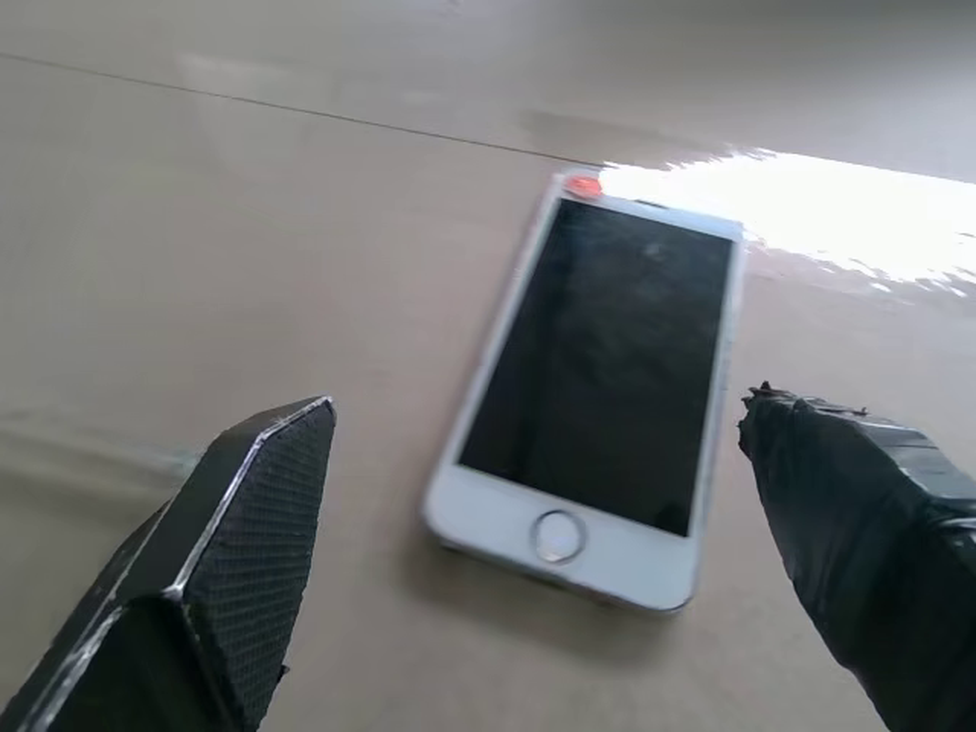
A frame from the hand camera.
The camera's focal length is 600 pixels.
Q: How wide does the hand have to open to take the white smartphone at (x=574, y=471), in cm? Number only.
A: 5.8
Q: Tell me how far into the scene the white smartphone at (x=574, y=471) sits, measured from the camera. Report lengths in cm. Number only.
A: 13.3
